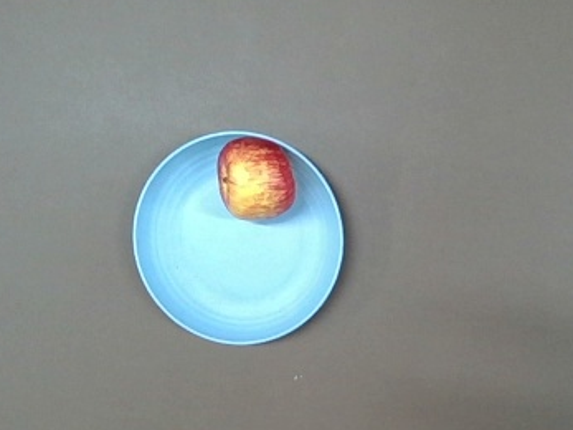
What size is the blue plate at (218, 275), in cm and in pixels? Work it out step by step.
Actual size ~ 19.8 cm
Edge pixels: (239, 131), (239, 344)
Size in pixels = 344 - 131 = 213 px
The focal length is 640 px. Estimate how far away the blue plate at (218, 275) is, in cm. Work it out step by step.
Depth = focal length * actual size / size in pixels = 640 * 19.8 / 213 = 59.5 cm
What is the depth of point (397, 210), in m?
0.617
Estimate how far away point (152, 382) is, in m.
0.650
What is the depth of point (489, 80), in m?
0.596
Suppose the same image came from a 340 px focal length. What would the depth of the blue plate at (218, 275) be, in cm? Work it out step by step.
Depth = focal length * actual size / size in pixels = 340 * 19.8 / 213 = 31.6 cm
